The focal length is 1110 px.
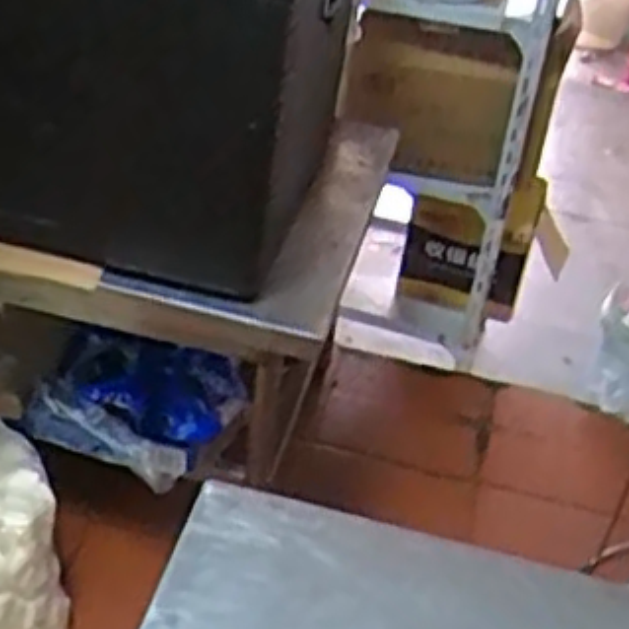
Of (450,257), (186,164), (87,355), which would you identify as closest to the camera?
(186,164)

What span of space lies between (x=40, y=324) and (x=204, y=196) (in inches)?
27.65

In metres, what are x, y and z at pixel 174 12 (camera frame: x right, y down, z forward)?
(-0.166, -0.359, 1.298)

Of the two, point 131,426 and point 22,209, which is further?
point 131,426

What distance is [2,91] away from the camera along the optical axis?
1419 millimetres

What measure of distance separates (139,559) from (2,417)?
0.31 metres

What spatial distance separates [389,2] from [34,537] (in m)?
1.26

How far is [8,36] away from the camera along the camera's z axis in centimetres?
137.0

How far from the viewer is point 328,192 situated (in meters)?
2.05

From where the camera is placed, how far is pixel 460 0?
2.09m

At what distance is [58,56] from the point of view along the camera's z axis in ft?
4.49

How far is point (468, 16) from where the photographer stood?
212.4cm

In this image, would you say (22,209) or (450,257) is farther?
(450,257)

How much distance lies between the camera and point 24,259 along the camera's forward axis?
1556mm

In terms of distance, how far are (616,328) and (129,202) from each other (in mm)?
1508

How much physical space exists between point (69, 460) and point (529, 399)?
0.99 metres

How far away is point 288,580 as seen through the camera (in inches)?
31.23

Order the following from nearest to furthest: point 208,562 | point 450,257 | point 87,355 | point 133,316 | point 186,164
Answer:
point 208,562, point 186,164, point 133,316, point 87,355, point 450,257

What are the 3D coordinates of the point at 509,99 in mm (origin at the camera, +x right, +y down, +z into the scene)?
(393, -433, 2238)

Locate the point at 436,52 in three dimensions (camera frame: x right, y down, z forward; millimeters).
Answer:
(251, -539, 2269)

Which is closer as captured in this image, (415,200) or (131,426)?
(131,426)

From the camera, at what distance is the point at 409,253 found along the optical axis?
9.129 ft

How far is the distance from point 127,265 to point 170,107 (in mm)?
258
